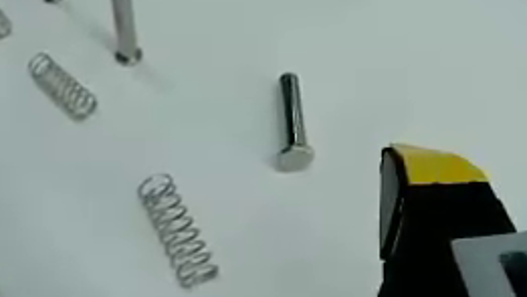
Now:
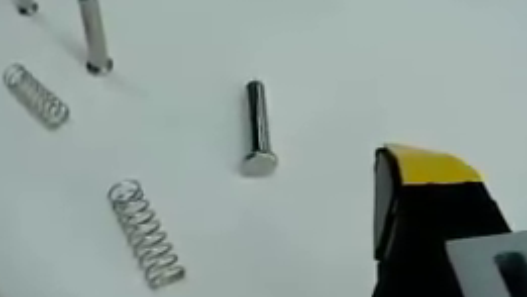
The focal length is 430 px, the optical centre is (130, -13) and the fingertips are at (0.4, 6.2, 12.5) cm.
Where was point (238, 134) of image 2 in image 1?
[272, 128]
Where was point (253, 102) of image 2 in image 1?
[287, 94]
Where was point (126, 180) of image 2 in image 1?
[157, 175]
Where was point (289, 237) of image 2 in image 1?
[323, 233]
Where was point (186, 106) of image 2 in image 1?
[218, 97]
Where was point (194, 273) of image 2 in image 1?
[227, 271]
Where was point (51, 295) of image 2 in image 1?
[77, 294]
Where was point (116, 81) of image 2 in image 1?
[145, 72]
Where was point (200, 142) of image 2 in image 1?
[233, 135]
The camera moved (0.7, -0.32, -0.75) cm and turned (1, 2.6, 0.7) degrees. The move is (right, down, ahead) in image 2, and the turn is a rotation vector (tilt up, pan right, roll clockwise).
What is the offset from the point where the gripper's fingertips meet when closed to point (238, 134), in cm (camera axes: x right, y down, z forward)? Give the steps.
Match in image 1: (272, 128)
Lens distortion: too large to triangulate
Estimated depth ≈ 22.5 cm
Right of the camera ≈ 6.0 cm
Down from the camera ≈ 8.2 cm
Offset = (right, down, depth) - fingertips = (6.0, 8.2, 22.5) - (0.4, 6.2, 12.5) = (5.6, 2.0, 10.0) cm
If I closed now, would that point be between the fingertips? no
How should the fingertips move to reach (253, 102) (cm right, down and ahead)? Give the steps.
Match in image 1: (287, 94)
Lens distortion: too large to triangulate
Estimated depth ≈ 23.8 cm
Right of the camera ≈ 7.2 cm
Down from the camera ≈ 6.7 cm
Offset = (right, down, depth) - fingertips = (7.2, 6.7, 23.8) - (0.4, 6.2, 12.5) = (6.8, 0.5, 11.3) cm
If I closed now, would that point be between the fingertips? no
